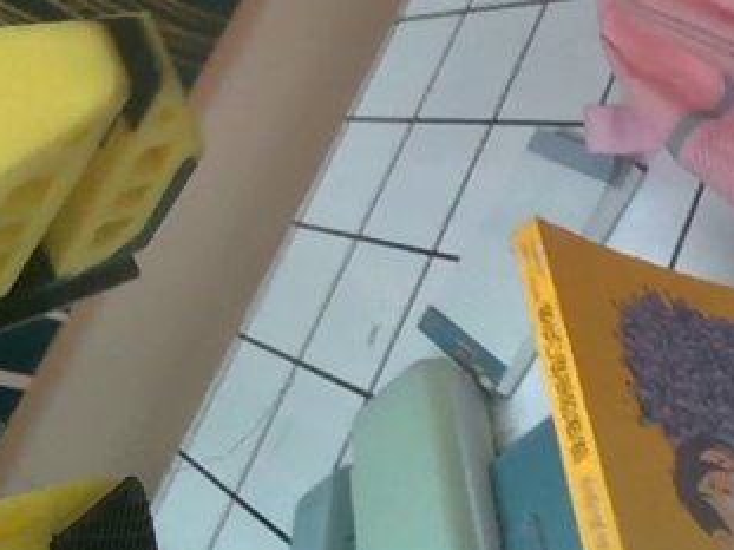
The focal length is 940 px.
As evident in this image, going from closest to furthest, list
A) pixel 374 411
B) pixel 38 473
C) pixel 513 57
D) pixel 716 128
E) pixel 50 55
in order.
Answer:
pixel 50 55 < pixel 716 128 < pixel 374 411 < pixel 513 57 < pixel 38 473

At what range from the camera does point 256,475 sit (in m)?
0.68

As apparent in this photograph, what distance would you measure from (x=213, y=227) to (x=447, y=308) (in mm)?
311

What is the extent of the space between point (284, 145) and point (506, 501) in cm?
46.1

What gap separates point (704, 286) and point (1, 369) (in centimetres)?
57.1

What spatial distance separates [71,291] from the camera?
242 mm

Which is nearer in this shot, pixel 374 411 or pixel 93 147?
pixel 93 147

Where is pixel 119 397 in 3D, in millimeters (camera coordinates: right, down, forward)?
(-193, 95, 795)

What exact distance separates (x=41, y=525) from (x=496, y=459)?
405 mm

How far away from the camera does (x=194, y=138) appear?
20.0cm

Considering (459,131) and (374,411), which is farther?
(459,131)

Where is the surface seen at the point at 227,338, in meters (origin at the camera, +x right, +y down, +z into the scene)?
(-0.111, 0.050, 0.803)

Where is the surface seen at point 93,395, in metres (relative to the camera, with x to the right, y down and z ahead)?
(-0.210, 0.092, 0.786)

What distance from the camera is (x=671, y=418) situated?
289mm

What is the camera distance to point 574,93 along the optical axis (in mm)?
574

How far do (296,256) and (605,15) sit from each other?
381mm

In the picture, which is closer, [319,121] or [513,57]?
[513,57]

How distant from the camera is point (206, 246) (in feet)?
2.67

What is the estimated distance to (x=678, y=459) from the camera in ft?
0.91

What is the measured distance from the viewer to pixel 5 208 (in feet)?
0.58

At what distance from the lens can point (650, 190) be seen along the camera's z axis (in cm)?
48.6

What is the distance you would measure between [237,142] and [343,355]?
0.819ft

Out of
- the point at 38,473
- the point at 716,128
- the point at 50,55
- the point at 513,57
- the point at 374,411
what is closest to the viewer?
the point at 50,55
